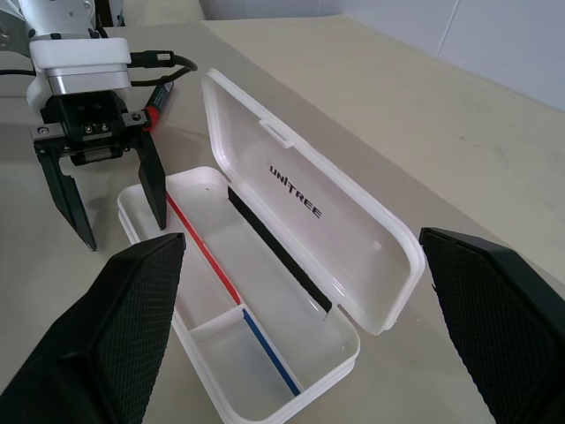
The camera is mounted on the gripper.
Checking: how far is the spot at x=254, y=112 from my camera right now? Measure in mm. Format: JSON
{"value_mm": 206}
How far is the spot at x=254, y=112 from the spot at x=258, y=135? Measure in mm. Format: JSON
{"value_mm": 26}
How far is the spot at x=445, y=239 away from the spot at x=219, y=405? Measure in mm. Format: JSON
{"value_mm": 142}
